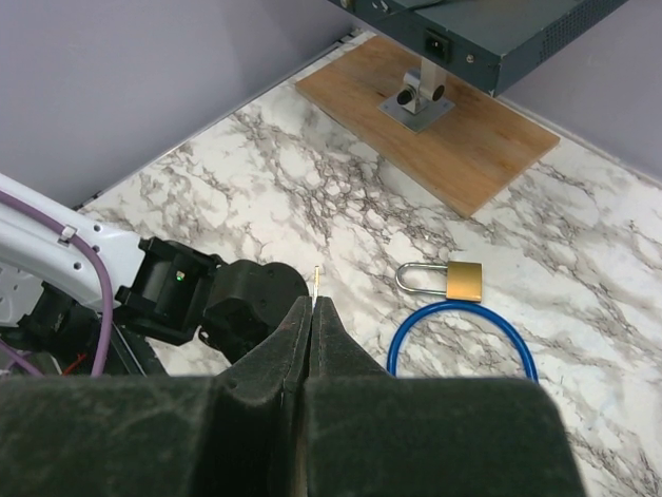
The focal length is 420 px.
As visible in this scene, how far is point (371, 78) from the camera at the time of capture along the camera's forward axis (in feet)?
2.612

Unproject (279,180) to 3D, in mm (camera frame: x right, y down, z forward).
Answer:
(-87, -115, 705)

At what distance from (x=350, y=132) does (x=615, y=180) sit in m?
0.429

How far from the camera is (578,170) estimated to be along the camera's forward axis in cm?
64.1

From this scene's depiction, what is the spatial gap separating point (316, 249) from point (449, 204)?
214 mm

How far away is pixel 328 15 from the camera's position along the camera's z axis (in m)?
0.887

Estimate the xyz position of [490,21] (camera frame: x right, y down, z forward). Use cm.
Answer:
(13.7, -19.5, 35.4)

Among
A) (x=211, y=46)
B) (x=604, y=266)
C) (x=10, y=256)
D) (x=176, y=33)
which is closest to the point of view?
(x=10, y=256)

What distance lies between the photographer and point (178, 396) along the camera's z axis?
3.3 cm

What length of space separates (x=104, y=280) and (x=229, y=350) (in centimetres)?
13.0

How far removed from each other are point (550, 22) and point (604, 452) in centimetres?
43.6

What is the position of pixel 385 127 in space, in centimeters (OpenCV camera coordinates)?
(9.5, -21.2, 72.4)

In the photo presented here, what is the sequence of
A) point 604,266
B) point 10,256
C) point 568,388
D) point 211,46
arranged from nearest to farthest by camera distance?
point 10,256
point 568,388
point 604,266
point 211,46

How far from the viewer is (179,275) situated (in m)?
0.363

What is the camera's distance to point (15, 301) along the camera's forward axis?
44.4cm

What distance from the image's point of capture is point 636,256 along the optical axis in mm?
554

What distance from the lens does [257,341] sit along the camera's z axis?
0.354 m

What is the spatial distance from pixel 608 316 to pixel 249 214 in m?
0.529

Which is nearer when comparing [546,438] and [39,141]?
[546,438]

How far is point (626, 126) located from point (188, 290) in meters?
0.656

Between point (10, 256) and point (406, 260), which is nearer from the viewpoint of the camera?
point (10, 256)

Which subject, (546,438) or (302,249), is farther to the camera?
(302,249)

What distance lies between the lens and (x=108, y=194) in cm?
74.0
